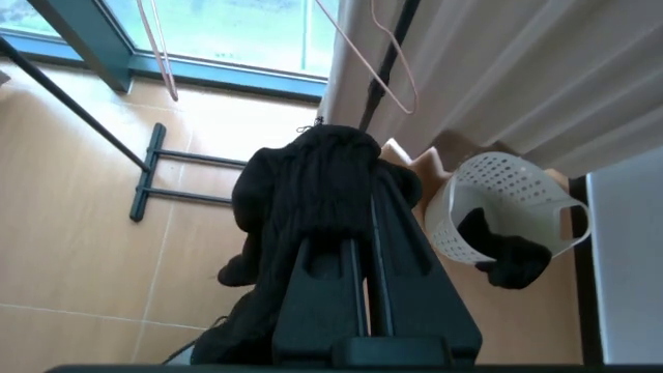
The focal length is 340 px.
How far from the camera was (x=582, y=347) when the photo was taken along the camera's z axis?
121.1cm

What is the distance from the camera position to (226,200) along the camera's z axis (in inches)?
49.34

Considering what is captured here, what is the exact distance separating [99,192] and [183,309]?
1.773 ft

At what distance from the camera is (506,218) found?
128.0 centimetres

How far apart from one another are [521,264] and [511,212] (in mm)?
306

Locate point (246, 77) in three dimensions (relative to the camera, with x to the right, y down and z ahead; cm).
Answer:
(-34.3, -44.9, 136.8)

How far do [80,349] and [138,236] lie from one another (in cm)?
39.7

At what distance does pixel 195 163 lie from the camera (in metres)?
1.292

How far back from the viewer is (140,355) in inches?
43.61

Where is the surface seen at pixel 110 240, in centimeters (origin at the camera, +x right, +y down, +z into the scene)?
(-78.8, 19.5, 118.9)

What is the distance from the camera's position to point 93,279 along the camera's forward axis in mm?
1151

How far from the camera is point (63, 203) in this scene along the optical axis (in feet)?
3.967

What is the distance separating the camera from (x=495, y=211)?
4.309ft

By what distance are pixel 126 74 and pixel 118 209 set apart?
0.562m

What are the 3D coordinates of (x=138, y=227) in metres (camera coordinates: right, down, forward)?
(-0.698, 0.149, 1.212)

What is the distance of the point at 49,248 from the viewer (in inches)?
45.72

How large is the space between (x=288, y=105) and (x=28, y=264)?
3.565 feet

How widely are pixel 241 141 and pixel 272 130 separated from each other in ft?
0.427
